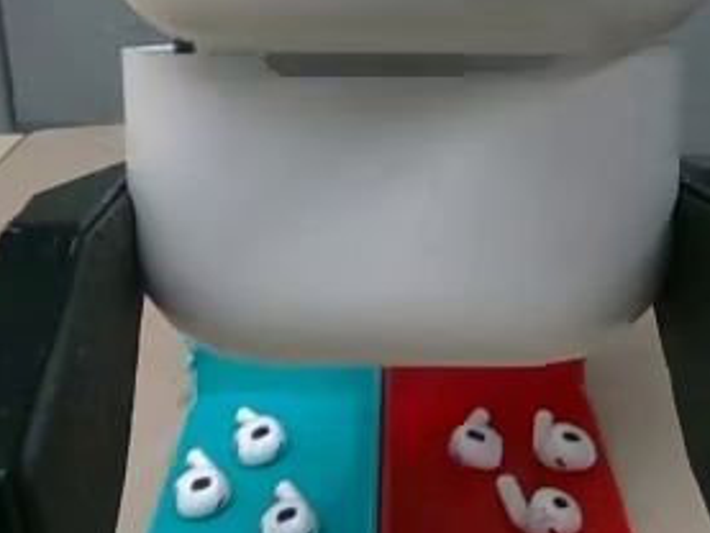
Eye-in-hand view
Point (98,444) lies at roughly 7.8 cm from the camera.
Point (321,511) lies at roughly 31.5 cm from the camera.
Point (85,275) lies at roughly 7.8 cm from the camera.
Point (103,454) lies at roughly 7.9 cm from the camera.
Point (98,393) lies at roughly 7.9 cm from the camera.
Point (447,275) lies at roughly 8.7 cm from the camera.
